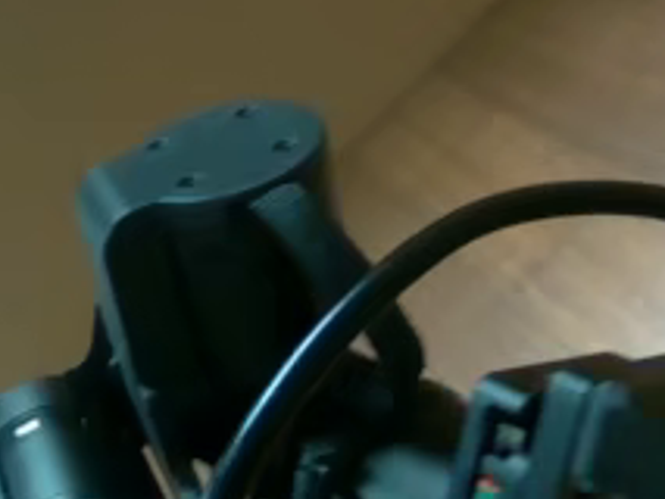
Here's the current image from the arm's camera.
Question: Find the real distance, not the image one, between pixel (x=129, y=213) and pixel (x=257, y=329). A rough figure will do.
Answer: 0.05 m.

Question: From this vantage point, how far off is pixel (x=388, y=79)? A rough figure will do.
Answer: 0.92 m.

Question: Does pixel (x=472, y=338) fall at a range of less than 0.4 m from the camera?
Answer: Nope.

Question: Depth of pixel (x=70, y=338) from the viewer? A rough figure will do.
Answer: 0.92 m.

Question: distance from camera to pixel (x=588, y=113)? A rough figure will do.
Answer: 0.78 m.

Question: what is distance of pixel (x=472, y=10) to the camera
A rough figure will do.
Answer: 0.92 m.

